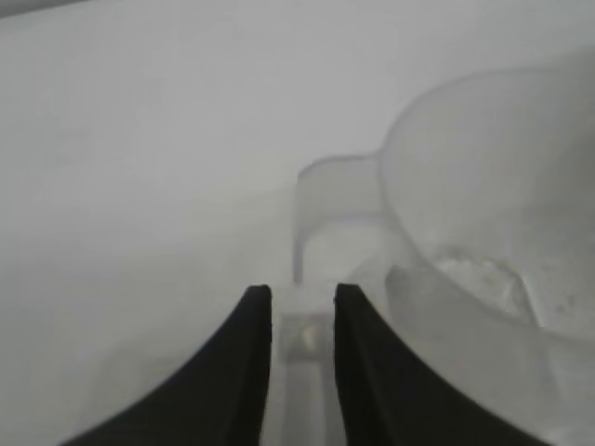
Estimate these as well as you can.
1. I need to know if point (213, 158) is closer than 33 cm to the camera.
Yes
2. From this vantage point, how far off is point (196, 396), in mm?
73
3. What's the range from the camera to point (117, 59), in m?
0.282
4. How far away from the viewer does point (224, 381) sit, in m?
0.078
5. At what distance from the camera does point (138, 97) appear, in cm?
25.9
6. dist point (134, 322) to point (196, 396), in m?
0.110
